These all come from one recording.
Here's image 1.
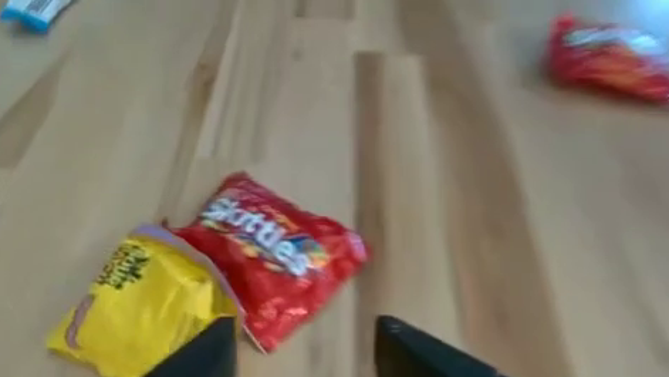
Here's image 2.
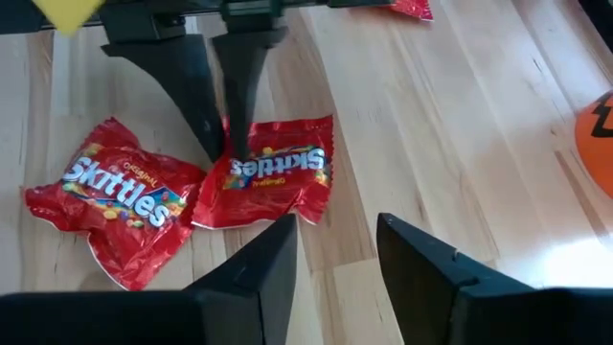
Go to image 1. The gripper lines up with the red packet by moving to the right.
